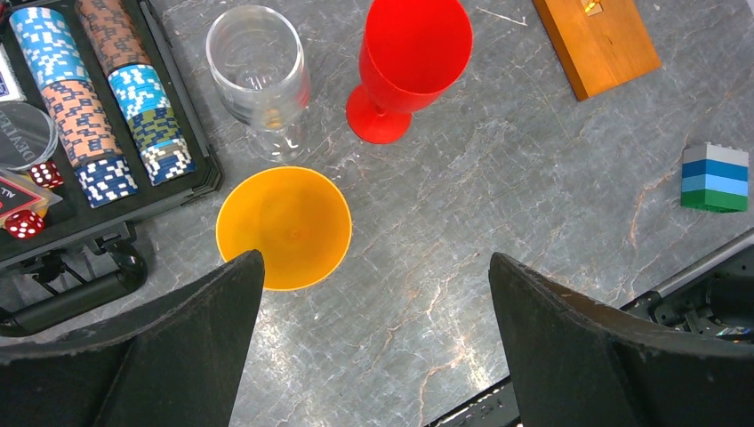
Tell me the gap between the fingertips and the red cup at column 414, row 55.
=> About 25 centimeters
